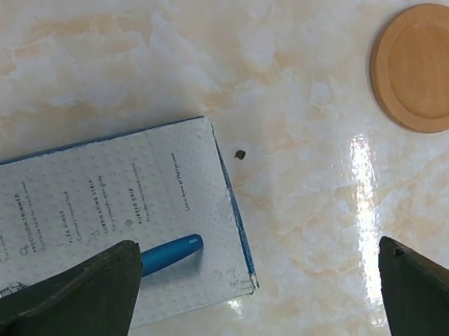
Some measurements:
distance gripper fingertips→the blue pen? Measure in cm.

It's 10.5 cm.

